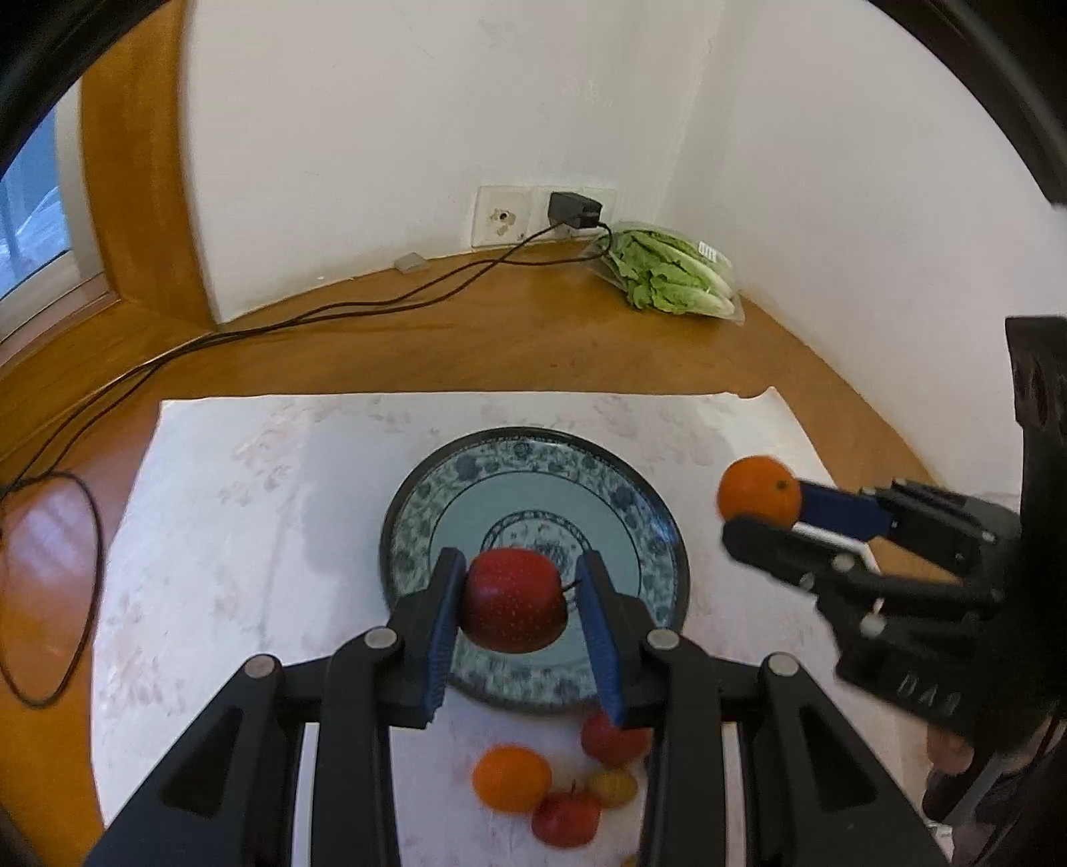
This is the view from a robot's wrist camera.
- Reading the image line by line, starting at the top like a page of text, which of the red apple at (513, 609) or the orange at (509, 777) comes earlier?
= the red apple
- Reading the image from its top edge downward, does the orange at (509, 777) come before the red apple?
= no
